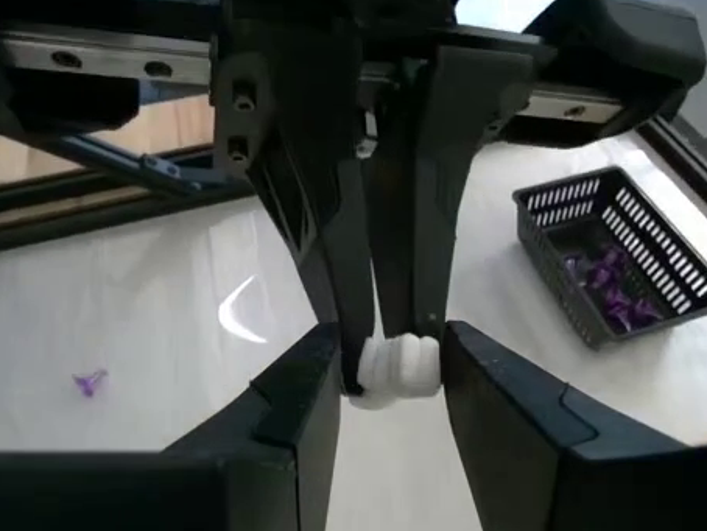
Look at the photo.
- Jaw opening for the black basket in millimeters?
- 114 mm
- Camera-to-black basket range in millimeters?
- 456 mm
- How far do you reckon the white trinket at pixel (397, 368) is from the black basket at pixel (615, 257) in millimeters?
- 422 mm
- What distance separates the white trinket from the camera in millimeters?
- 102 mm
